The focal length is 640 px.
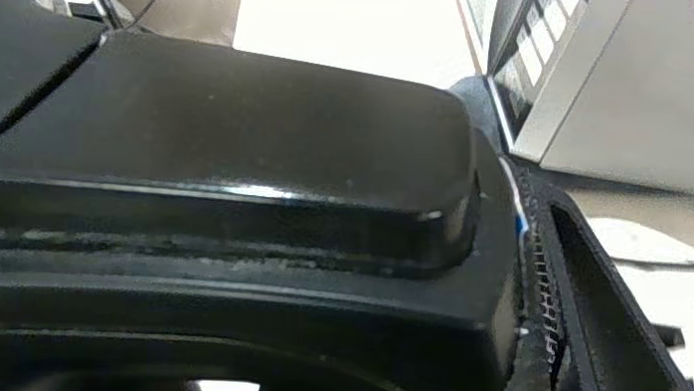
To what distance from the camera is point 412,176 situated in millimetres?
64

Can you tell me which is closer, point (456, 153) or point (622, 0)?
point (456, 153)

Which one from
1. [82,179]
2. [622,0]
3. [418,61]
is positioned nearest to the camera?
[82,179]

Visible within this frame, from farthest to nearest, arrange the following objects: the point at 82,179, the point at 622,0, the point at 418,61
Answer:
the point at 418,61
the point at 622,0
the point at 82,179

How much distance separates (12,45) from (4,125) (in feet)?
0.045

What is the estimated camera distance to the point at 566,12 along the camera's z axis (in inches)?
17.59

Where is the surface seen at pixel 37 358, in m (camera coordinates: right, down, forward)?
(-0.029, 0.016, 0.063)

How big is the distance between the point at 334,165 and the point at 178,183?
1.5 centimetres

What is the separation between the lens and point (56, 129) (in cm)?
6.4

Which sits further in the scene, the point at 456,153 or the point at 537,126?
the point at 537,126

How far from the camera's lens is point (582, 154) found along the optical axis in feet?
1.667

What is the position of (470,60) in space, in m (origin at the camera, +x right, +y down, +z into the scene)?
(0.129, -0.138, 0.661)

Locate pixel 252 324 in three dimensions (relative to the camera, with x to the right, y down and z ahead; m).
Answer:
(-0.008, 0.012, 0.059)

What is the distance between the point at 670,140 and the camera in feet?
1.637

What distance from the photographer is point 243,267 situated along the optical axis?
61mm

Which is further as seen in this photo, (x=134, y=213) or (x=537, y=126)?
(x=537, y=126)

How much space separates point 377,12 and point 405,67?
10.2 centimetres

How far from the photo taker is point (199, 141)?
0.214ft

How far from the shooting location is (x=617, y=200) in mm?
514

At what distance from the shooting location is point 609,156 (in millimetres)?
510

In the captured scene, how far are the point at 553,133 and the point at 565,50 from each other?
0.073 metres

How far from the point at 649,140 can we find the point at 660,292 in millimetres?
123
